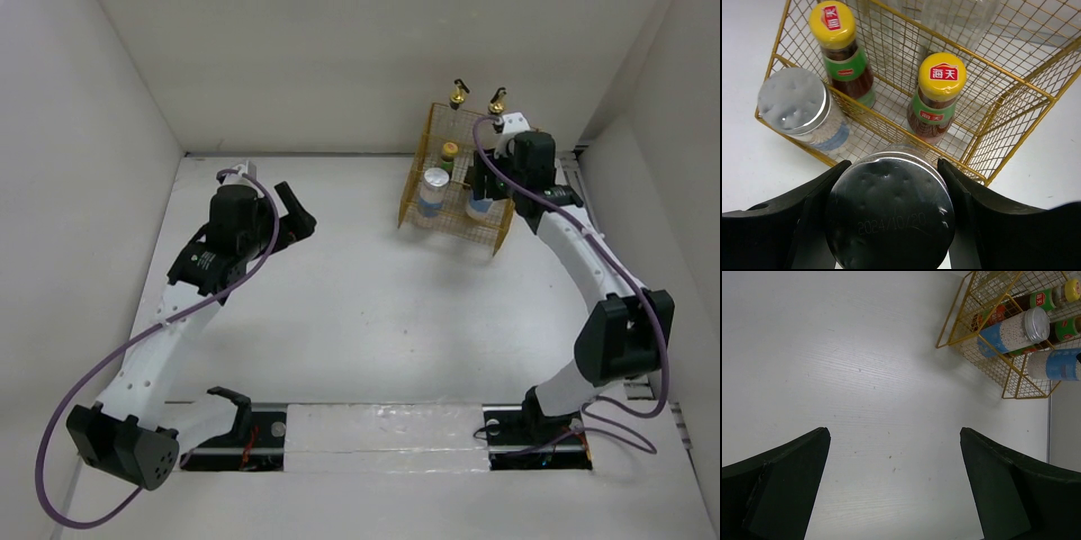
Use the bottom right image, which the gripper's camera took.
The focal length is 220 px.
To grab the white blue-banded cylinder at <1013, 333>, do I steer left or right? Right.
What forward distance along the tool axis separates the fingertips from the white blue-banded cylinder at <1013, 333>? Approximately 25.5cm.
